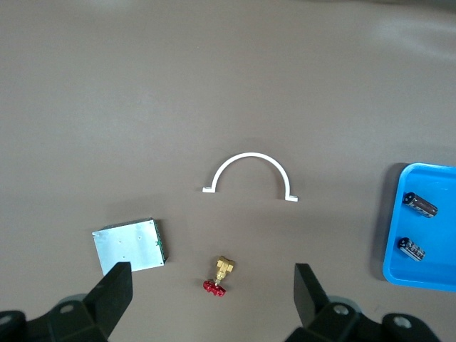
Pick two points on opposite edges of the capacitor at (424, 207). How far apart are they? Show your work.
Actual span ≈ 7.0 cm
Edge pixels: (405, 195), (435, 214)
Apparent span = sqrt((435 - 405)^2 + (214 - 195)^2) = 36 px
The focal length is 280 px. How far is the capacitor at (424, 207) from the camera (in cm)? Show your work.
Distance = focal length * actual span / apparent span = 280 * 7.0 / 36 = 54.4 cm
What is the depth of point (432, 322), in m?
0.63
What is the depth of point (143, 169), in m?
0.59
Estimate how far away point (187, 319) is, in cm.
61.9
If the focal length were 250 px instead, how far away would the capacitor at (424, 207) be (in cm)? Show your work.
Distance = focal length * actual span / apparent span = 250 * 7.0 / 36 = 48.6 cm
